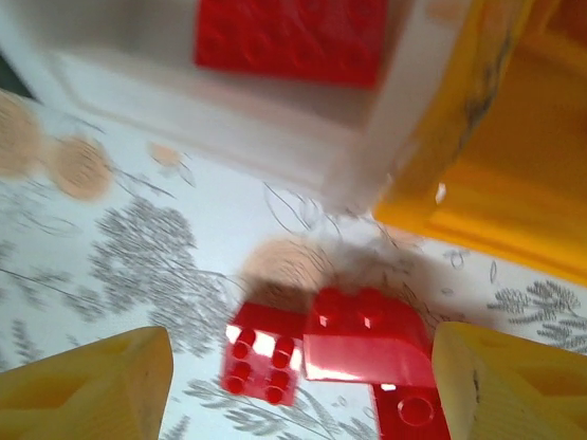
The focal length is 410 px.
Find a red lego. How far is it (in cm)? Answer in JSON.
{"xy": [301, 30], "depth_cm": 13.5}
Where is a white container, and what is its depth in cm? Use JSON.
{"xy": [88, 12], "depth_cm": 13.6}
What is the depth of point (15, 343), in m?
0.206
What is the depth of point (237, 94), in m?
0.129
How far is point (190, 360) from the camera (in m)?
0.192
